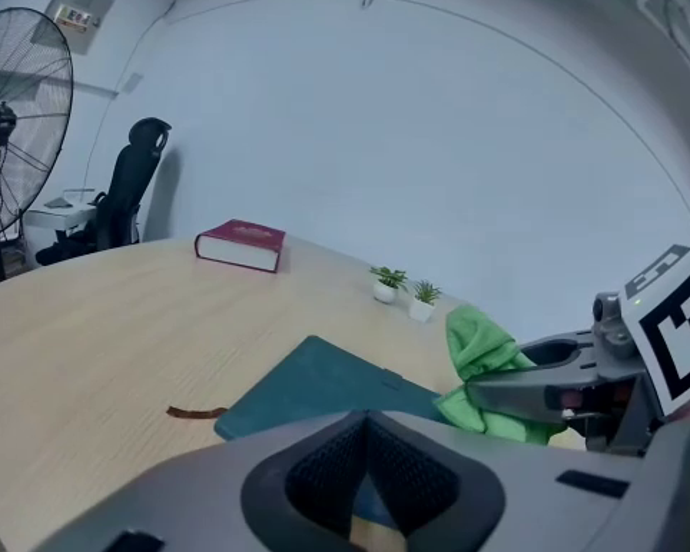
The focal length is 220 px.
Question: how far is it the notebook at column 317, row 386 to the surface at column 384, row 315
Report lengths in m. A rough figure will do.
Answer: 0.28 meters

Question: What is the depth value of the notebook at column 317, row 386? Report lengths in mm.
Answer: 179 millimeters

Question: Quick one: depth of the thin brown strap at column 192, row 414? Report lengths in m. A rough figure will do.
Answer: 0.13 meters

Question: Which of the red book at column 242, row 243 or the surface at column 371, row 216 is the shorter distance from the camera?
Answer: the red book at column 242, row 243

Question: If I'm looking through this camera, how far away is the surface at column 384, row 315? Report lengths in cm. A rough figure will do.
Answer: 43 centimeters

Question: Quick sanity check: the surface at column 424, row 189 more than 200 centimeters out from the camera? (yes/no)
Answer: no

